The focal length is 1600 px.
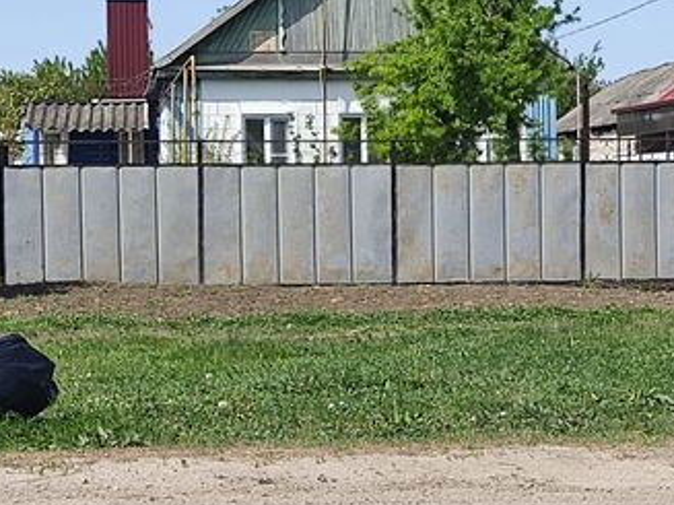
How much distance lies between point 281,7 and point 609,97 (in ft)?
90.1

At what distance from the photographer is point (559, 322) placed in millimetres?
19528

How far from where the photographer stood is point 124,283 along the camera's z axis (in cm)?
2311

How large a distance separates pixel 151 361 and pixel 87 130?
2471cm

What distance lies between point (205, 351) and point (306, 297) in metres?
5.21

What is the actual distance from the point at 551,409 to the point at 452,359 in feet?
11.5

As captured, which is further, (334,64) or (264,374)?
(334,64)

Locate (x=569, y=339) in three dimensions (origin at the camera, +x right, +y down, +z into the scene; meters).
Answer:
(2.51, 0.93, 17.22)

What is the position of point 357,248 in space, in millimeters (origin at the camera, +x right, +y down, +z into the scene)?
(303, -61, 23453)

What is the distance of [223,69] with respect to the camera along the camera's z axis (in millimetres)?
35006

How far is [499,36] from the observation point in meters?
27.3

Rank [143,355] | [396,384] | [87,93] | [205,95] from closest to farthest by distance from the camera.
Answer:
[396,384], [143,355], [205,95], [87,93]

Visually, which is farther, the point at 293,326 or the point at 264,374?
the point at 293,326

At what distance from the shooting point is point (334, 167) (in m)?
23.2

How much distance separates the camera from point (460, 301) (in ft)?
71.1

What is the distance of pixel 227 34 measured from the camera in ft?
117

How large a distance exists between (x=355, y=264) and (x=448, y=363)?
8628 mm

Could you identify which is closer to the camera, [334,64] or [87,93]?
[334,64]

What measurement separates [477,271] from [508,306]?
263 cm

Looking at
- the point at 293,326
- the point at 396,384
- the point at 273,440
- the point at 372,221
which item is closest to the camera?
the point at 273,440

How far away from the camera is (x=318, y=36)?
36300 mm

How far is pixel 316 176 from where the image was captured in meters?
23.2

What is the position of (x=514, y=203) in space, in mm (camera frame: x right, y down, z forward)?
(2628, -734, 23685)
